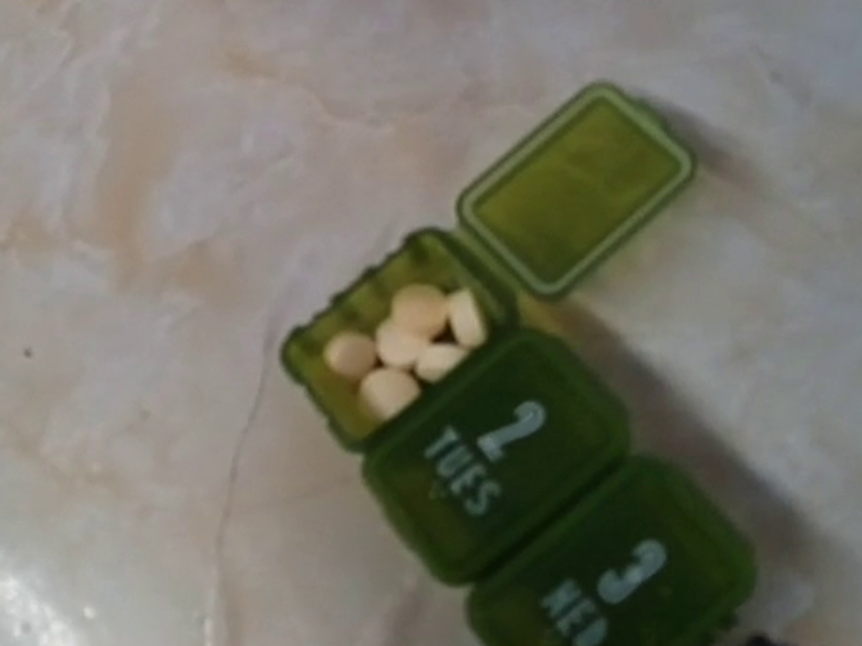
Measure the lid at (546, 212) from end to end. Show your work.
Physical size ≈ 4.3 cm
Edges: (488, 265), (656, 116)
Size in pixels = √((656 - 488)² + (265 - 116)²) = 225 px
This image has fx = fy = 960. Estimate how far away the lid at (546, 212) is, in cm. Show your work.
Distance = focal length × physical size / size in pixels = 960 × 4.3 / 225 = 18.3 cm
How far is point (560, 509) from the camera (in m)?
0.15
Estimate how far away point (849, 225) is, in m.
0.17
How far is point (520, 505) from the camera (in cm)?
14.8
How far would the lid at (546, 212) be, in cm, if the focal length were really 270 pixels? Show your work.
Distance = focal length × physical size / size in pixels = 270 × 4.3 / 225 = 5.2 cm
